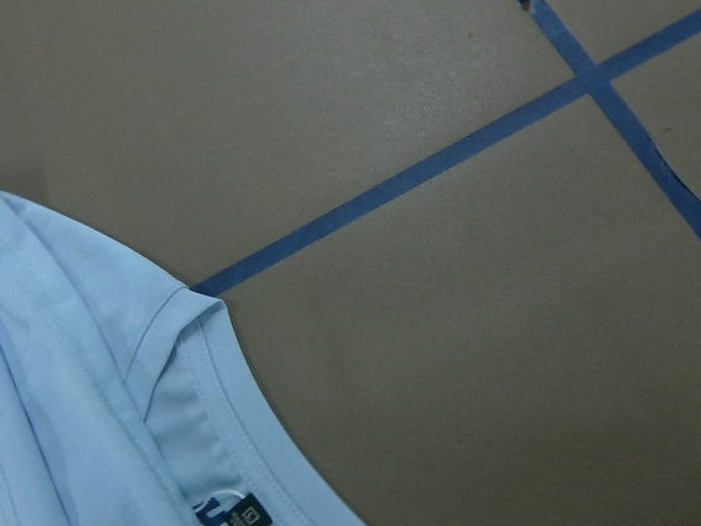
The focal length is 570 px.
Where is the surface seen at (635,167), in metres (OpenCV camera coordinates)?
(0.120, -0.040, 0.236)

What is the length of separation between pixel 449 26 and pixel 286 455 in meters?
0.21

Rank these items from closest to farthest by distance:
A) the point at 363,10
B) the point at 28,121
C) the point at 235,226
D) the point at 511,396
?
the point at 511,396 < the point at 235,226 < the point at 363,10 < the point at 28,121

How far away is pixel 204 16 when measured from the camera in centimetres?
31.5

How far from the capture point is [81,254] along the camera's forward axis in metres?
0.28

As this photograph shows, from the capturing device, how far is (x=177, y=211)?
0.28 metres

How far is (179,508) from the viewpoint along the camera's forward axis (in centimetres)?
23.6

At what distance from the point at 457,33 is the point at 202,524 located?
24.9cm

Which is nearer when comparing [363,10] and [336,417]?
[336,417]

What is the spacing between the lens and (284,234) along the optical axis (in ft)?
0.86

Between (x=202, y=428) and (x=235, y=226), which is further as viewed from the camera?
(x=235, y=226)

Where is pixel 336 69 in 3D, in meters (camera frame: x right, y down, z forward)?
(-0.007, -0.097, 0.286)

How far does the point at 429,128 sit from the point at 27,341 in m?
0.22

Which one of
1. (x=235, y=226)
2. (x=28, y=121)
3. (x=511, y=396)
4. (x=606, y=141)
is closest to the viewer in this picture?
(x=511, y=396)

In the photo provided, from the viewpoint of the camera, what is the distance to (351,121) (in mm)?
275

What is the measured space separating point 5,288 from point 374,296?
18.7 centimetres

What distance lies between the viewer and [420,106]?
10.57 inches

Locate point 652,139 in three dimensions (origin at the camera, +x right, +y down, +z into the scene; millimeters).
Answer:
(128, -53, 238)

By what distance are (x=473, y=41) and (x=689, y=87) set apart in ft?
0.32

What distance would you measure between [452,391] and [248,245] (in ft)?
0.37

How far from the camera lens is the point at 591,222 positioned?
0.23 meters

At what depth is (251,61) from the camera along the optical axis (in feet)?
0.98
